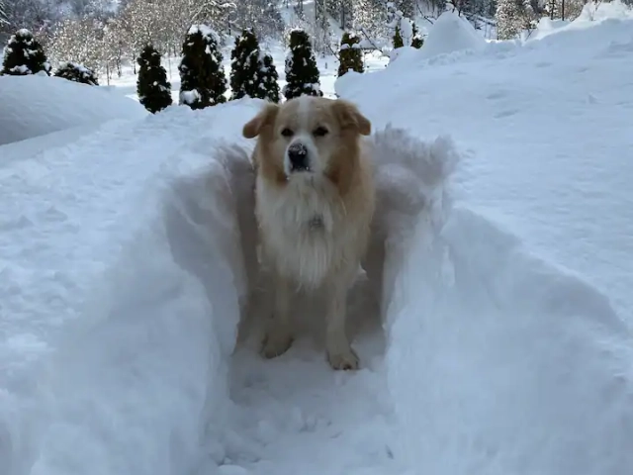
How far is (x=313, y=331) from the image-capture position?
377cm

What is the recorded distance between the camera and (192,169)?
142 inches

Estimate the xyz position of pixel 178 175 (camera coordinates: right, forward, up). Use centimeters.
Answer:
(-85, 347, 38)

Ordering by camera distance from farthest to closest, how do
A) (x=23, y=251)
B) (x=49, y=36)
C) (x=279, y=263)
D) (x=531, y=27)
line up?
1. (x=49, y=36)
2. (x=531, y=27)
3. (x=279, y=263)
4. (x=23, y=251)

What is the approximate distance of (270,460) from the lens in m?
2.49

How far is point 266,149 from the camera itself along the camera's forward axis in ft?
11.8

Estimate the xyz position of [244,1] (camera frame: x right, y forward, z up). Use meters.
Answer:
(-4.78, 37.53, 15.72)

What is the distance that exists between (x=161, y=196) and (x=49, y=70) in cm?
1143

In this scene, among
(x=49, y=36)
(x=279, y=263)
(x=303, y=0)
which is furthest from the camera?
(x=303, y=0)

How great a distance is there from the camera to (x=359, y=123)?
3.46 metres

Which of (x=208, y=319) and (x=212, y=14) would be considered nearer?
(x=208, y=319)

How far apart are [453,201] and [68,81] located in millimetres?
6421

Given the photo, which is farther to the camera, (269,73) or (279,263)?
(269,73)

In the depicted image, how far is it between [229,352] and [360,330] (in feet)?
3.07

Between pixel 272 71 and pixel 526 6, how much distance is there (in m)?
15.9

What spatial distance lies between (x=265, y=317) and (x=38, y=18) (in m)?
37.9

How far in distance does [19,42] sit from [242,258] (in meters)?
10.1

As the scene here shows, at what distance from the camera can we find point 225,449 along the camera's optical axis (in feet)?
8.23

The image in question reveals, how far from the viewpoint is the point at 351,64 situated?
1541 centimetres

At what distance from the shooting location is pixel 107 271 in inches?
90.5

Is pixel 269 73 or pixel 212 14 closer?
pixel 269 73

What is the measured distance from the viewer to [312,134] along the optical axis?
3.39 m

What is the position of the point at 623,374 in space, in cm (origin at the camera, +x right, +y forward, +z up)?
(79, 145, -35)
